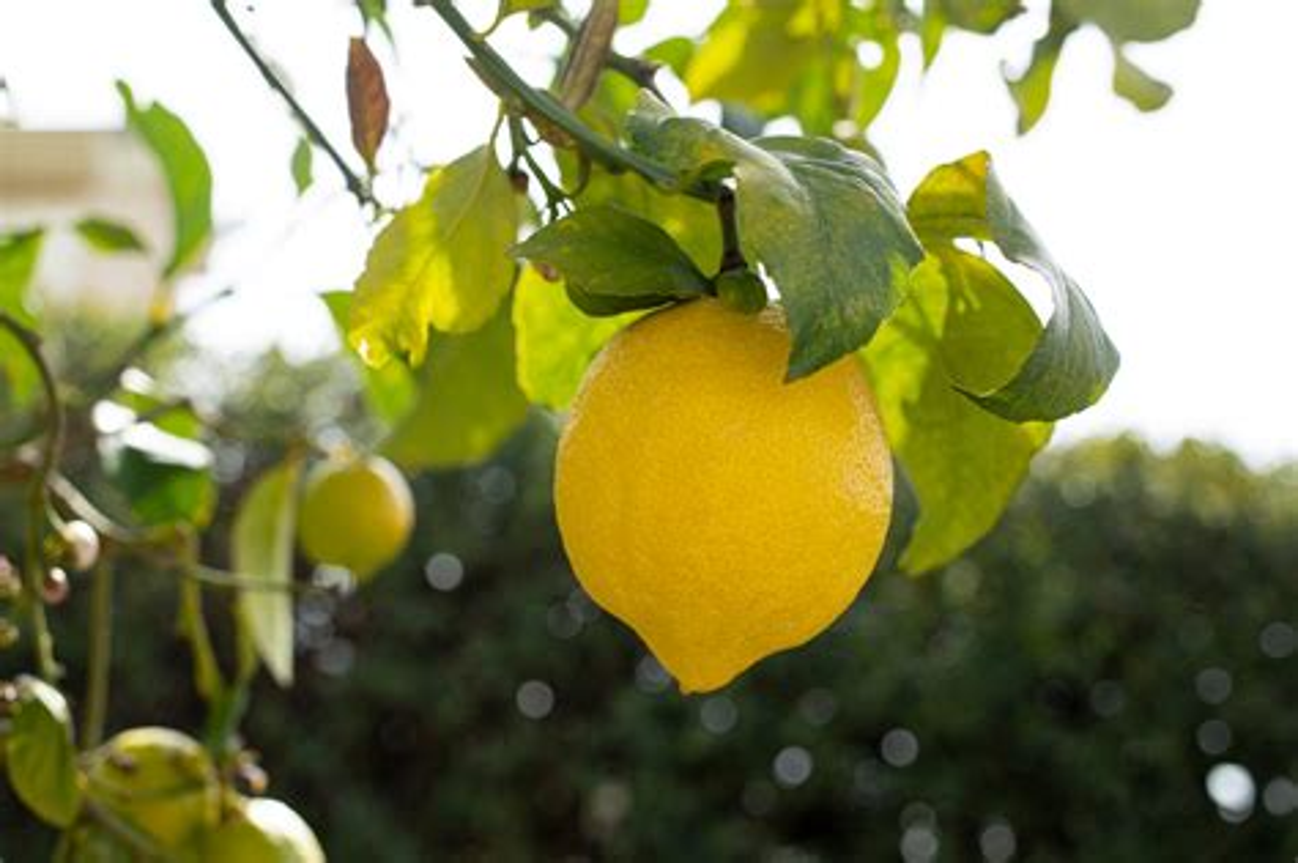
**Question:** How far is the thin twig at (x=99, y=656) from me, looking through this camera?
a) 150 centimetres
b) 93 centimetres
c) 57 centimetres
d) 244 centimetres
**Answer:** b

